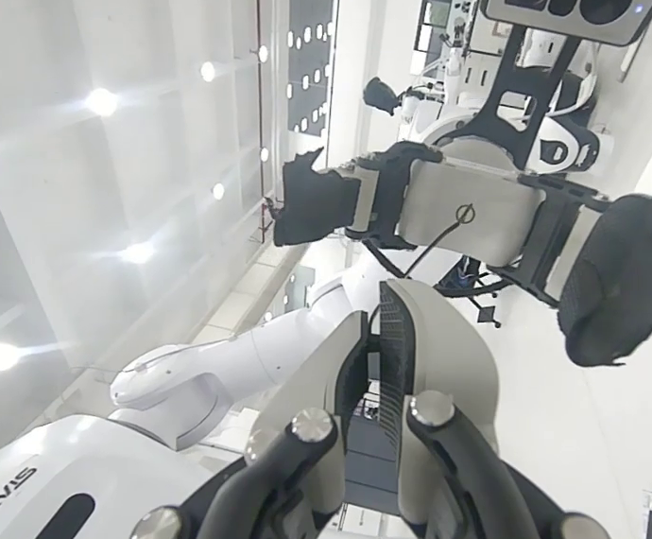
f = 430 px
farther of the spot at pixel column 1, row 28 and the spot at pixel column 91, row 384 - the spot at pixel column 91, row 384
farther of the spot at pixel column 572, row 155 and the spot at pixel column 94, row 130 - the spot at pixel column 94, row 130
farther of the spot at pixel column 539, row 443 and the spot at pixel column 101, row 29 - the spot at pixel column 101, row 29
